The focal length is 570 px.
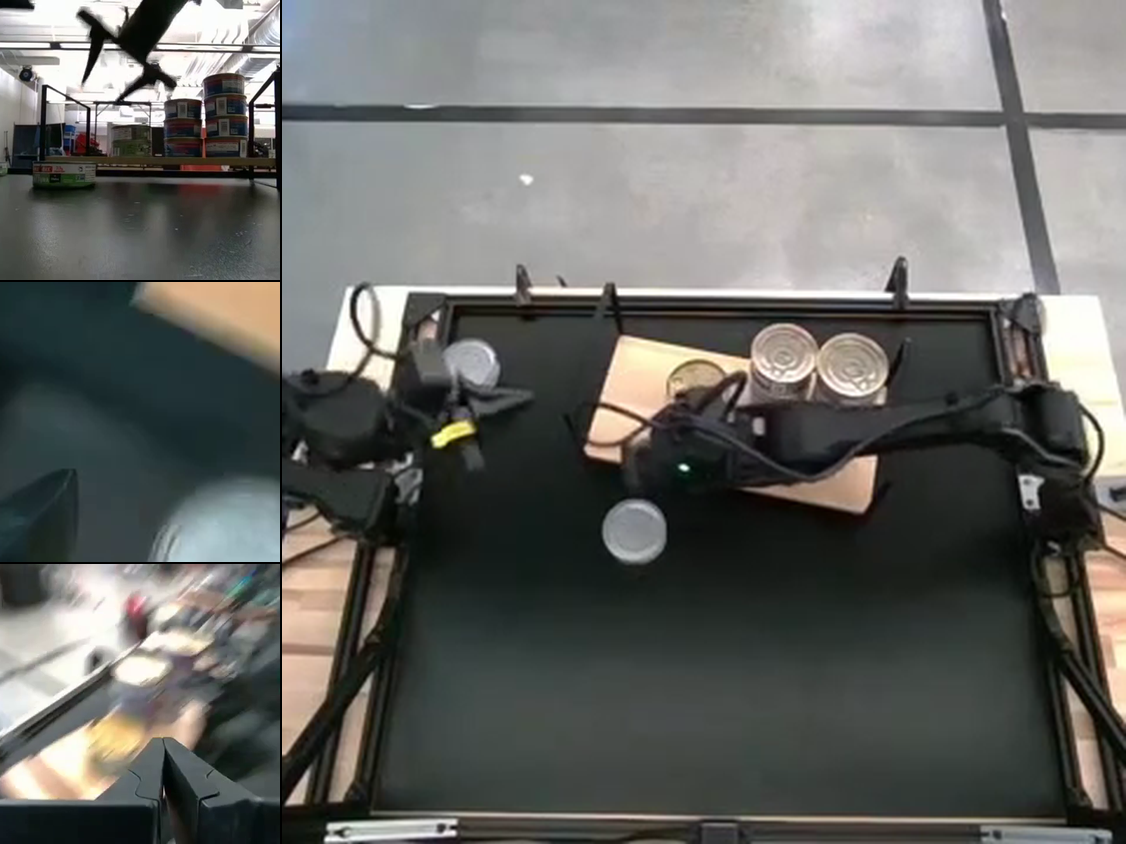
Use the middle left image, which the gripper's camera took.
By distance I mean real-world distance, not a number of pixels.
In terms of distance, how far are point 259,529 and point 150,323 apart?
0.407ft

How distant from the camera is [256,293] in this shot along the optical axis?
0.701 ft

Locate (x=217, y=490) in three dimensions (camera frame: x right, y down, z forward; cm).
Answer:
(3.6, 3.2, 26.6)

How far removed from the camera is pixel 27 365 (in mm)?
345

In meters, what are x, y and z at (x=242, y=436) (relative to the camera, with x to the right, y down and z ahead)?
(0.047, 0.006, 0.261)

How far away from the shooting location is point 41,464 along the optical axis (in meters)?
0.332

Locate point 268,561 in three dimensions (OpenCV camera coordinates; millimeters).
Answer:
(49, 53, 218)

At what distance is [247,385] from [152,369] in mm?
54

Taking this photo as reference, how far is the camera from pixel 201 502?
270mm

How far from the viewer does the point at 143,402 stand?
295 mm

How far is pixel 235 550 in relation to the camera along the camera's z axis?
0.224 meters

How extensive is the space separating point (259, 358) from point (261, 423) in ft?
0.098

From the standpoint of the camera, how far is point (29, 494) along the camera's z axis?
9.4 centimetres

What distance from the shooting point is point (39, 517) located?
0.085 m

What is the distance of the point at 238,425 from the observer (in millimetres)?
262
